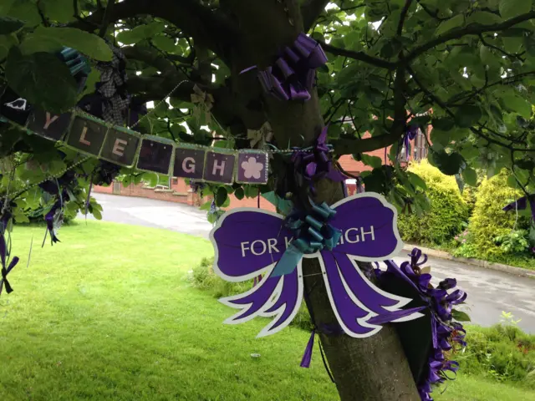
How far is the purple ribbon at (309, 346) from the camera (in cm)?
142.5
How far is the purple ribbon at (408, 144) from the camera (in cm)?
174.5
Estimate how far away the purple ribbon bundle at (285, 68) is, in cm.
118.4
